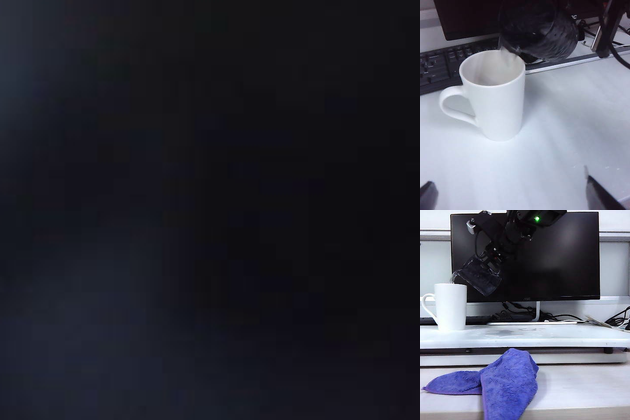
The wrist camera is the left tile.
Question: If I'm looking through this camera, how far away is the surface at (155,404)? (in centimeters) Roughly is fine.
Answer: 24 centimeters

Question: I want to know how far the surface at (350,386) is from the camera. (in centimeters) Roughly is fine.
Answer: 22 centimeters

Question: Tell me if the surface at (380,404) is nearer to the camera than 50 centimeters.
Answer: Yes

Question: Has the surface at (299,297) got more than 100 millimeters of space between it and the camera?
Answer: Yes

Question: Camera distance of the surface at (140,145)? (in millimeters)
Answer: 226 millimeters

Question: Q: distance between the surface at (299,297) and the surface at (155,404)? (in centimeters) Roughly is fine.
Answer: 5 centimeters

